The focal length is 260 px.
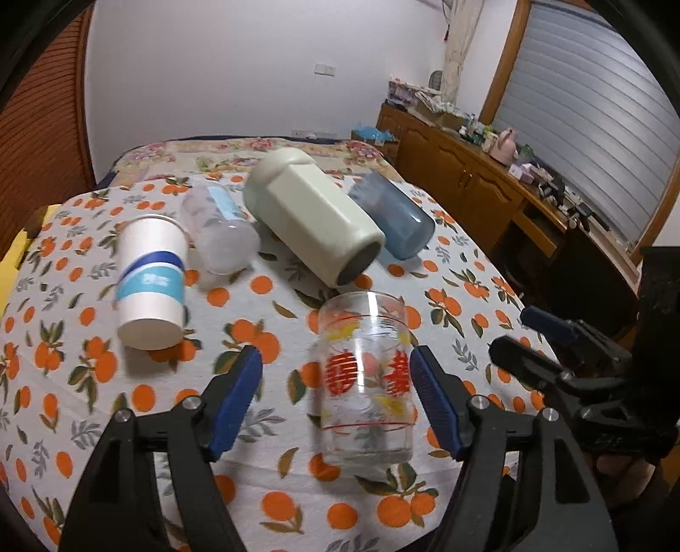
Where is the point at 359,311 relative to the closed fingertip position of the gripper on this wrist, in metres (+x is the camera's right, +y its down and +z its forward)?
(0.013, -0.017, 0.025)

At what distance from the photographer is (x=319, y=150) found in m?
1.225

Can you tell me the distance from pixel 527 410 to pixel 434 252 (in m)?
0.235

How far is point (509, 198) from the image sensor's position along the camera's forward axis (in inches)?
43.79

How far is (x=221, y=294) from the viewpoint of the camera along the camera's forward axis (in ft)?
0.690

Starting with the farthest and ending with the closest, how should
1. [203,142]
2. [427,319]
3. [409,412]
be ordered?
[203,142]
[427,319]
[409,412]

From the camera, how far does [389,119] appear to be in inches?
74.64

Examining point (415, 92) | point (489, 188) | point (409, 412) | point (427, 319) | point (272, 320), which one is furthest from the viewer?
point (415, 92)

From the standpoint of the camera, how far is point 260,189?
8.92 inches

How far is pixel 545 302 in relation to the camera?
2.504 feet

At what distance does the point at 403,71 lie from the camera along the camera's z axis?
5.624ft

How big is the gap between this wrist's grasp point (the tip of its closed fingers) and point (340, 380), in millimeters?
20

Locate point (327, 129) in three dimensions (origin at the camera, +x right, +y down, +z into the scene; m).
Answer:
(-0.091, -1.335, 2.011)

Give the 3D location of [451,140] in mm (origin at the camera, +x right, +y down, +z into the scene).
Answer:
(730, -904, 1378)

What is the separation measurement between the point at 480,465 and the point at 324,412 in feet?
0.335

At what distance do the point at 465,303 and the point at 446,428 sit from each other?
0.242m

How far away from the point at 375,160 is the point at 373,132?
2.677 ft

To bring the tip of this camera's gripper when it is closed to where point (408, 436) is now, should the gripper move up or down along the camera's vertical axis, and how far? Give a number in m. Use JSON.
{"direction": "down", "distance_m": 0.052}

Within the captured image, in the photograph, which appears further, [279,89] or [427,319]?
[279,89]

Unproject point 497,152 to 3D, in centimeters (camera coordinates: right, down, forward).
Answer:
(98.9, -80.1, 124.6)

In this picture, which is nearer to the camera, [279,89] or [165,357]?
[165,357]

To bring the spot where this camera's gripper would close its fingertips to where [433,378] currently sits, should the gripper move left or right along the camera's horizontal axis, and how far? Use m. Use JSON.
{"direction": "right", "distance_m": 0.036}

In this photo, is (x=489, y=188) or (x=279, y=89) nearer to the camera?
(x=489, y=188)

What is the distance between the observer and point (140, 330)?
0.131m

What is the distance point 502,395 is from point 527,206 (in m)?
1.278

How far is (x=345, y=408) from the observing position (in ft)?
0.416

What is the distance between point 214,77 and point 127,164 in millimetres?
1115
